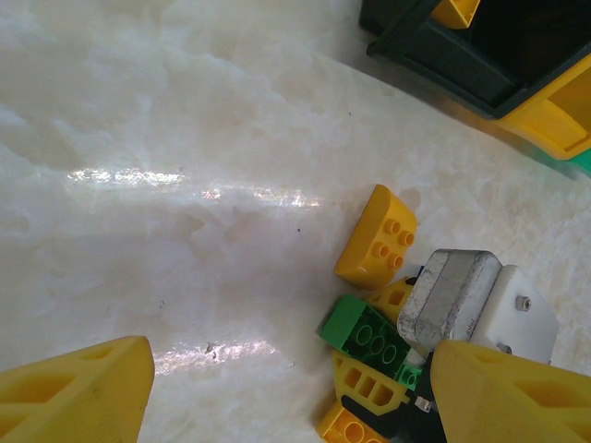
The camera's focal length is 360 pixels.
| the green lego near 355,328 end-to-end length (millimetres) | 52 |
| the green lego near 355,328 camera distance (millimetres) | 216 |
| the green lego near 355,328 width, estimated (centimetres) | 3.0 |
